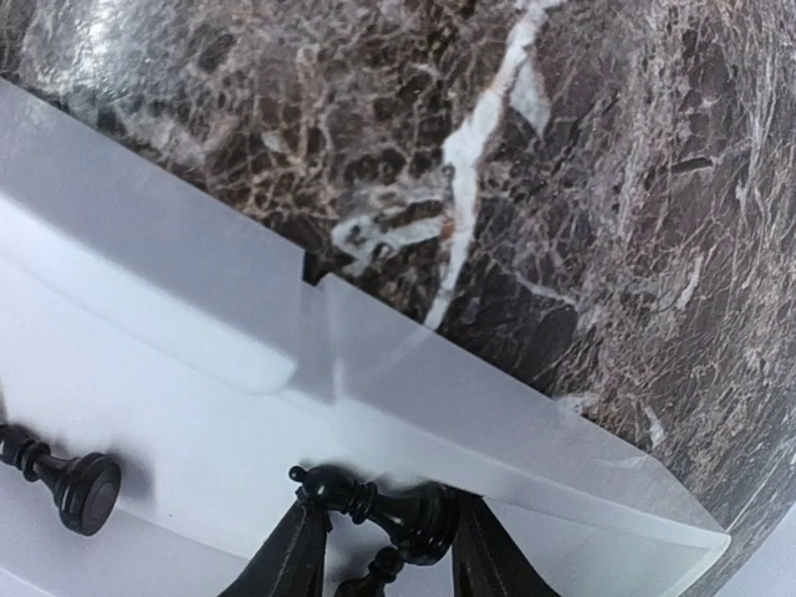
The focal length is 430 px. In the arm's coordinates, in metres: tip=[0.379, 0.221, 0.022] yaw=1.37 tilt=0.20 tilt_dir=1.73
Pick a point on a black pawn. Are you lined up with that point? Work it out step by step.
Black pawn: pixel (386, 566)
Spot straight below the gripper: (388, 515)
Gap right in the image ~ -0.001 m
Gap up in the image ~ -0.022 m
Image right, in the arm's axes = (cos(yaw), sin(yaw)) = (cos(1.37), sin(1.37)) = (0.199, 0.980)
Image up, in the arm's axes = (-sin(yaw), cos(yaw)) = (-0.980, 0.199)
Move = gap right * image right + gap up * image up = -0.001 * (0.199, 0.980) + (-0.022) * (-0.980, 0.199) = (0.021, -0.005) m
Target = tip + move = (0.379, 0.221) + (0.021, -0.005) = (0.400, 0.216) m
Distance to move = sqrt(0.021**2 + (-0.005)**2) = 0.022 m
Lined up (within 0.02 m)? 0.022 >= 0.02, so no
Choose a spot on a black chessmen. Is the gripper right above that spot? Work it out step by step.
Black chessmen: pixel (83, 484)
Spot straight below the gripper: (388, 515)
Gap right in the image ~ -0.066 m
Gap up in the image ~ 0.022 m
Image right, in the arm's axes = (cos(yaw), sin(yaw)) = (cos(1.37), sin(1.37)) = (0.199, 0.980)
Image up, in the arm's axes = (-sin(yaw), cos(yaw)) = (-0.980, 0.199)
Move = gap right * image right + gap up * image up = -0.066 * (0.199, 0.980) + 0.022 * (-0.980, 0.199) = (-0.035, -0.060) m
Target = tip + move = (0.379, 0.221) + (-0.035, -0.060) = (0.344, 0.161) m
Distance to move = sqrt((-0.035)**2 + (-0.060)**2) = 0.069 m
Lined up (within 0.02 m)? 0.069 >= 0.02, so no
